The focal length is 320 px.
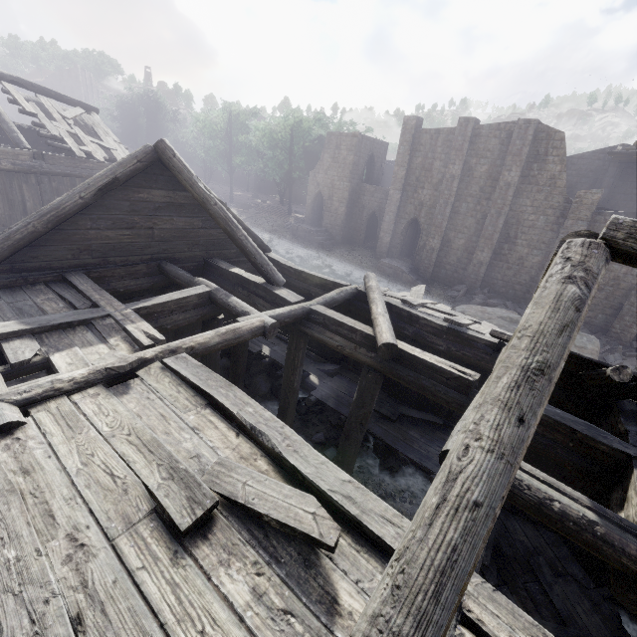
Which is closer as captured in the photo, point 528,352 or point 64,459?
point 528,352

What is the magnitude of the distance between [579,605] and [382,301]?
8153 millimetres

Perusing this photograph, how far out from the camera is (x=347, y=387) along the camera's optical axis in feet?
34.2

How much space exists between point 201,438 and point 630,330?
27487mm

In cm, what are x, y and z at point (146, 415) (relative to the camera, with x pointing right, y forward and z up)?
(-223, 414, -126)

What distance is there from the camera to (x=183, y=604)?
8.16ft

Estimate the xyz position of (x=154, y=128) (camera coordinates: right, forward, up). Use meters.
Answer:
(-26.88, 52.28, 31.12)

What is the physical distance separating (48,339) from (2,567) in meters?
3.98

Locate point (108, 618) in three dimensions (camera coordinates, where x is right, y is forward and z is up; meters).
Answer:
(-1.54, 2.34, -2.20)

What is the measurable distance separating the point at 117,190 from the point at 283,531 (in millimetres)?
8529

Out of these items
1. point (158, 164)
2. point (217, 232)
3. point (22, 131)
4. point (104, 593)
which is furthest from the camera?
point (22, 131)

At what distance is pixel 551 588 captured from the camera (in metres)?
7.39

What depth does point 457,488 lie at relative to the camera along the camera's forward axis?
2.21m

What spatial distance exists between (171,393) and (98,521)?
1826mm

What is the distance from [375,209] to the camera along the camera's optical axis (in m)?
33.0

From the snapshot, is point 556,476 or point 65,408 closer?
point 65,408

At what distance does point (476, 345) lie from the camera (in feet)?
27.5

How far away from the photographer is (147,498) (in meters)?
3.16

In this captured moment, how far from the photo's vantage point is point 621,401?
21.4ft

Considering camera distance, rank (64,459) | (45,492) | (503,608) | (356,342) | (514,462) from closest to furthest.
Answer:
1. (514,462)
2. (503,608)
3. (45,492)
4. (64,459)
5. (356,342)

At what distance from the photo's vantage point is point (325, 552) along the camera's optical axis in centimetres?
301

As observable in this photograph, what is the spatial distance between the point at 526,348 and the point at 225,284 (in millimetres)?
8780

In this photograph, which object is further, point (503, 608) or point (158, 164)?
point (158, 164)
